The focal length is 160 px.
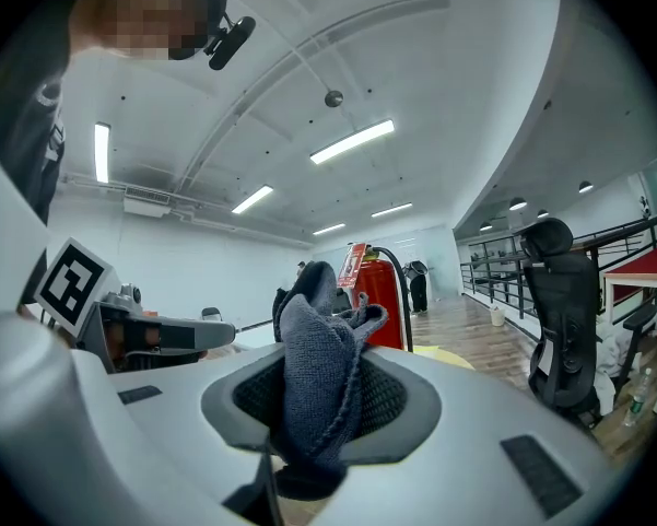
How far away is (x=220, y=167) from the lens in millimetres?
2808

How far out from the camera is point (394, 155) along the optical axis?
11.080ft

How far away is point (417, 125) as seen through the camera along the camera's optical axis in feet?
7.898

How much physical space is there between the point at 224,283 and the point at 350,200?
467.6 centimetres

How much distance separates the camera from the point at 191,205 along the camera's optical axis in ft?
9.599

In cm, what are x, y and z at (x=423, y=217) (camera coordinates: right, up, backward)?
(318.5, 152.9, -502.1)

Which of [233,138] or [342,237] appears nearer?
[233,138]

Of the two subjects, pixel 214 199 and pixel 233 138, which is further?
pixel 214 199

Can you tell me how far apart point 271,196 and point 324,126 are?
246.5 cm

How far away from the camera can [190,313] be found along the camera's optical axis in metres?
3.098

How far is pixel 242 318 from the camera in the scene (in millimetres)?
4222

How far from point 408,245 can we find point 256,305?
5.245 meters

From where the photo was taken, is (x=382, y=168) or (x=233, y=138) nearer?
(x=233, y=138)

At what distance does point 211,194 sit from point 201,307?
2880mm

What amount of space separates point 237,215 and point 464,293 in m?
7.019

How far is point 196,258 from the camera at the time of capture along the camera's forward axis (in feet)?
11.324

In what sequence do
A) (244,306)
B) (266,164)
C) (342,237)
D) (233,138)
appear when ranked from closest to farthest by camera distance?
(233,138) → (266,164) → (244,306) → (342,237)

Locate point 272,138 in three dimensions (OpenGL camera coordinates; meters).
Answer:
(-0.999, 2.266, -2.491)

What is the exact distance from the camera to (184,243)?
10.604 feet

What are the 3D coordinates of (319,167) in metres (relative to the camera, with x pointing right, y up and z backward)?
(-0.196, 2.234, -3.564)

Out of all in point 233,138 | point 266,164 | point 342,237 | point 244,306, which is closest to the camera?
point 233,138

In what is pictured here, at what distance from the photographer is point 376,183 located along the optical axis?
14.810 feet

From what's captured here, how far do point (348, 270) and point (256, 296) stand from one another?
4.975 meters
